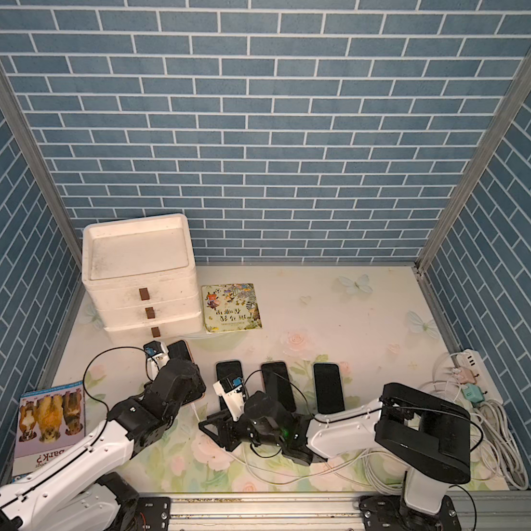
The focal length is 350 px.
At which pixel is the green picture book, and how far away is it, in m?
(231, 307), 1.114 m
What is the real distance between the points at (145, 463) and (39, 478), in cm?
39.6
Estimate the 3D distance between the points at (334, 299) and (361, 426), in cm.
65.7
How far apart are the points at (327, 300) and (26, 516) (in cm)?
92.9
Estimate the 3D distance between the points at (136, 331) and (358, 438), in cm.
65.3
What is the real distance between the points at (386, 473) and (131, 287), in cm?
73.9
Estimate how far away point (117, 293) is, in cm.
86.8
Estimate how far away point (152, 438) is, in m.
0.590
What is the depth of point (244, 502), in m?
0.782
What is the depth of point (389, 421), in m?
0.517
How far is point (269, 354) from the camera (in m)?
1.010
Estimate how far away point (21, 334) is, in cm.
91.0
